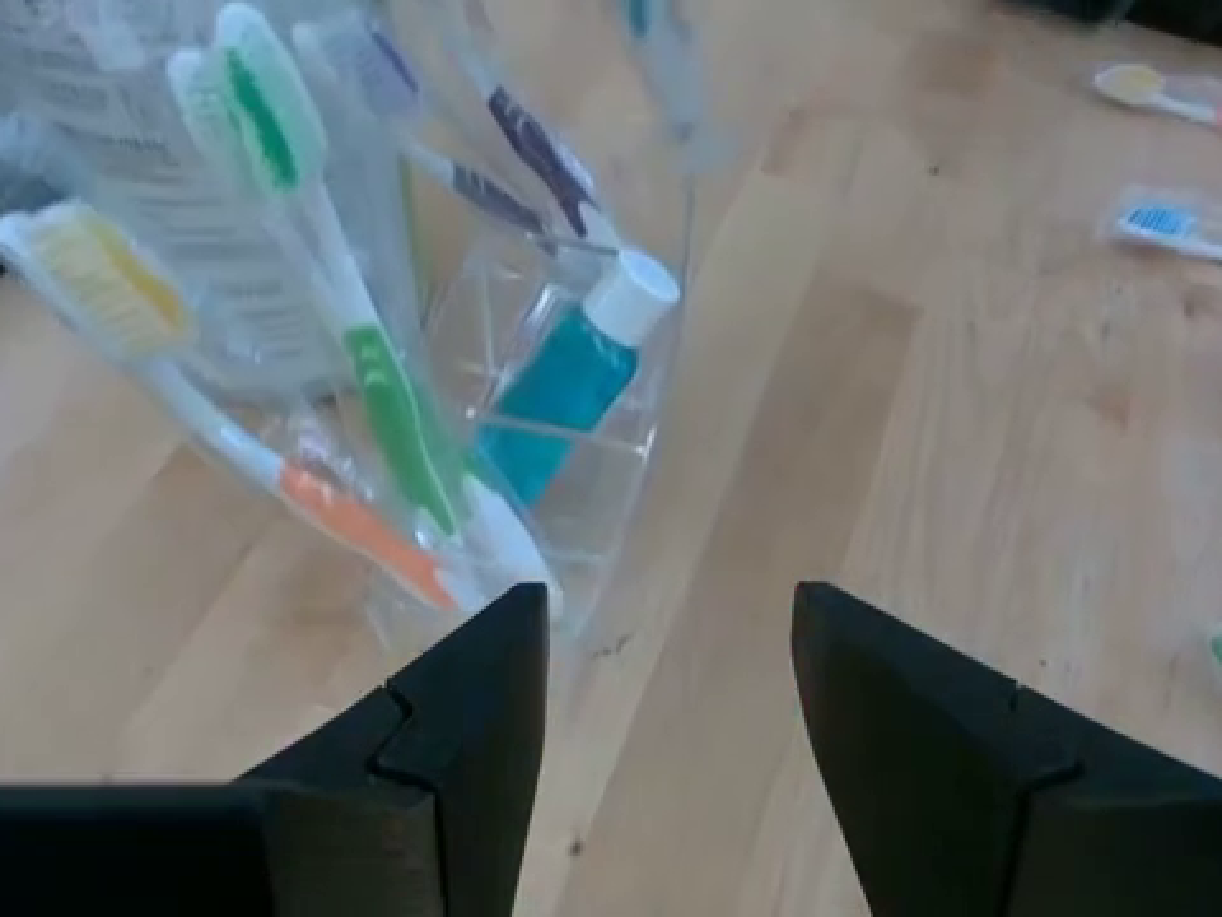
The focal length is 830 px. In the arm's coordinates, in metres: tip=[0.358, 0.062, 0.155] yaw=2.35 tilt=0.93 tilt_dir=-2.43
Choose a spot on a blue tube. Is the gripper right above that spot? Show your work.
Blue tube: pixel (566, 383)
Where the gripper would land: (577, 826)
Error right in the image ≈ -0.009 m
Error up in the image ≈ 0.117 m
Image right, in the arm's axes = (cos(yaw), sin(yaw)) = (cos(2.35), sin(2.35)) = (-0.703, 0.711)
Image up, in the arm's axes = (-sin(yaw), cos(yaw)) = (-0.711, -0.703)
Move = error right × image right + error up × image up = -0.009 × (-0.703, 0.711) + 0.117 × (-0.711, -0.703) = (-0.077, -0.089) m
Target = tip + move = (0.358, 0.062) + (-0.077, -0.089) = (0.281, -0.027) m
Length of the move = √((-0.077)² + (-0.089)²) = 0.118 m
Lined up (within 0.02 m)? 0.118 ≥ 0.02, so no
